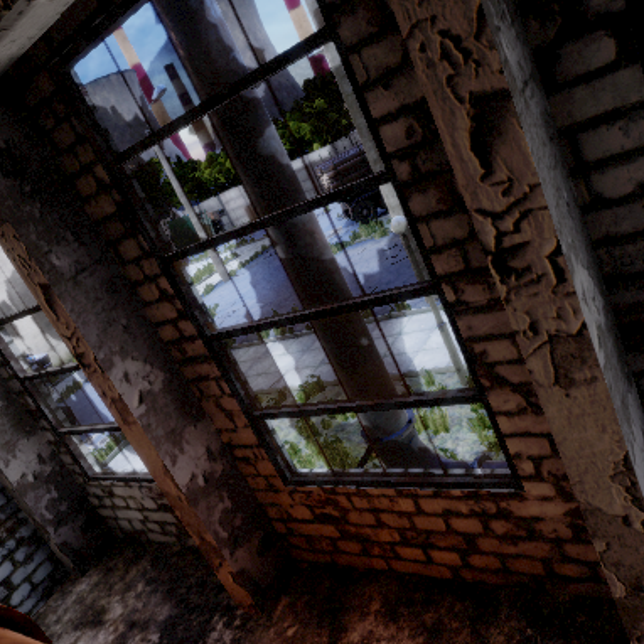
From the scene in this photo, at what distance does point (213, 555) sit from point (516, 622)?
3450 mm

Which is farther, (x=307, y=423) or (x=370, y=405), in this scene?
(x=307, y=423)

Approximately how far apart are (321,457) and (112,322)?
5.48m

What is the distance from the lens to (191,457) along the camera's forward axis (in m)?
6.34

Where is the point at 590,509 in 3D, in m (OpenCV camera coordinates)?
(1.78, 1.24, 3.62)

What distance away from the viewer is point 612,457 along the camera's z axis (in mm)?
3336

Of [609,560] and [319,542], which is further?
[319,542]

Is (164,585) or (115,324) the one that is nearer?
(115,324)

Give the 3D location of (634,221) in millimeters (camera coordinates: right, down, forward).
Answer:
(1953, -630, 3333)

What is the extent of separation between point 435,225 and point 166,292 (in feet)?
10.4

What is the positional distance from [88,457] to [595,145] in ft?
29.6

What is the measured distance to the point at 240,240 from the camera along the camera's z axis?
44.4m

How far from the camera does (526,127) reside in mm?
2699

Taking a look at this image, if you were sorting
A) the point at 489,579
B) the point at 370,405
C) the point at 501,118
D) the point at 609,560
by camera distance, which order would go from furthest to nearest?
the point at 489,579, the point at 370,405, the point at 609,560, the point at 501,118

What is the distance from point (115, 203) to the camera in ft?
18.0

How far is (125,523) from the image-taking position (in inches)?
372

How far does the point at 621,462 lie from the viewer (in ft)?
10.9

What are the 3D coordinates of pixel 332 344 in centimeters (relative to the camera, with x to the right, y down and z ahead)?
(14, 26, 642)

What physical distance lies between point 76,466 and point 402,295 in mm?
7265

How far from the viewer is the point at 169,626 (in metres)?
7.39

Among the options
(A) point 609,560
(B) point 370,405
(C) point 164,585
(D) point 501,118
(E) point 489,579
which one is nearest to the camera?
(D) point 501,118

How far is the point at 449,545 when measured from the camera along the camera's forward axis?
18.8ft

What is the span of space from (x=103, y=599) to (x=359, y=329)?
20.0ft
